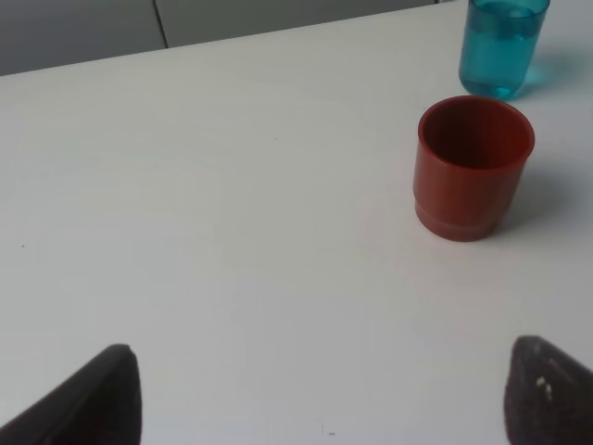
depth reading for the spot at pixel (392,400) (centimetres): 38.6
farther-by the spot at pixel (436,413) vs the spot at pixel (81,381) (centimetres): 28.2
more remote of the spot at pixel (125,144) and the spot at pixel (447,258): spot at pixel (125,144)
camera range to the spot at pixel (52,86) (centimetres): 63.5
